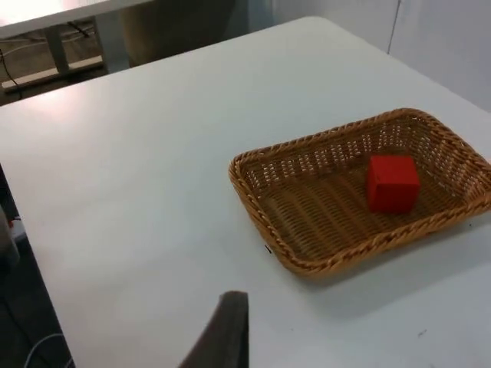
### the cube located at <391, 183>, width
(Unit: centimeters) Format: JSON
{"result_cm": 6.1}

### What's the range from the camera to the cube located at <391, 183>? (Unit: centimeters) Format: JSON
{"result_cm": 53.1}

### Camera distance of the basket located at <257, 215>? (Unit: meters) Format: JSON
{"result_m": 0.504}

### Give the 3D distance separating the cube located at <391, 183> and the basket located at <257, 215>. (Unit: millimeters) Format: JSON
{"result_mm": 159}

